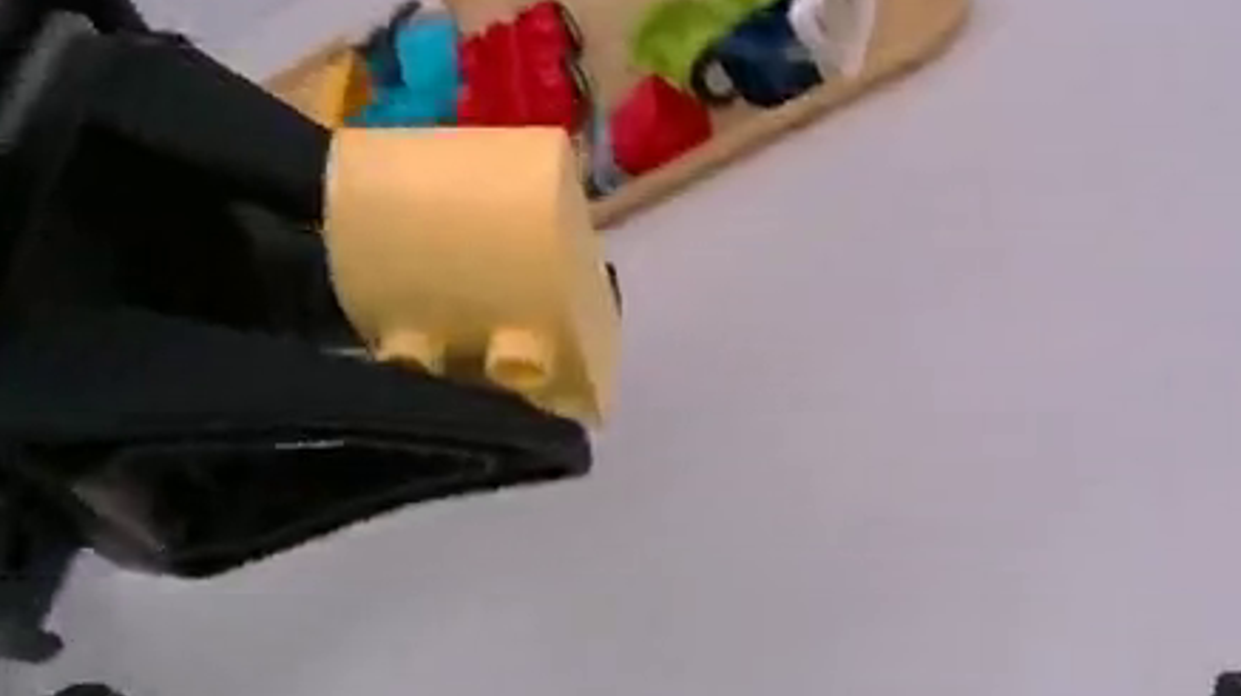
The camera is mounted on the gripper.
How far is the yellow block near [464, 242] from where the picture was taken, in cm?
14.5
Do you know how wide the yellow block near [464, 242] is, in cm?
3.7
